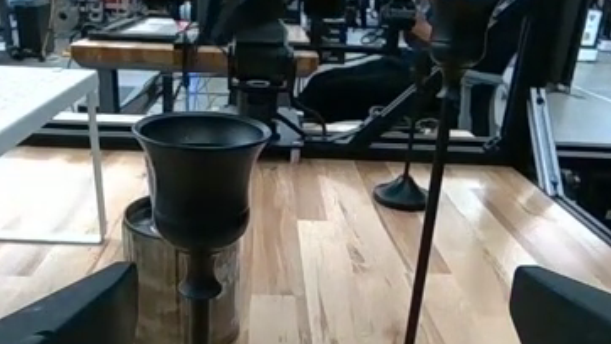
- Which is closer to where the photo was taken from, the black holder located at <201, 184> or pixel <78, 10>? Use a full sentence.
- Looking at the black holder located at <201, 184> and pixel <78, 10>, what sits nearer the lens is the black holder located at <201, 184>.
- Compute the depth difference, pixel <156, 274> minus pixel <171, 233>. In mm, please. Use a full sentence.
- The difference in camera distance, pixel <156, 274> minus pixel <171, 233>, is 201 mm.
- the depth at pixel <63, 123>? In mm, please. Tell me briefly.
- Pixel <63, 123> sits 781 mm from the camera.
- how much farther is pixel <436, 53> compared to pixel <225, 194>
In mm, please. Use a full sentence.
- The depth gap between pixel <225, 194> and the farther pixel <436, 53> is 118 mm.
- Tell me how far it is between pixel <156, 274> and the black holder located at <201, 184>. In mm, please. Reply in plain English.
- Straight-line distance, pixel <156, 274> to the black holder located at <201, 184>: 225 mm.
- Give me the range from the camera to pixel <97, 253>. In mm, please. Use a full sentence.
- In this image, the depth of pixel <97, 253> is roughly 472 mm.
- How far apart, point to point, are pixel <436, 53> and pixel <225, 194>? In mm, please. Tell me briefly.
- Going straight from pixel <436, 53> to pixel <225, 194> covers 151 mm.
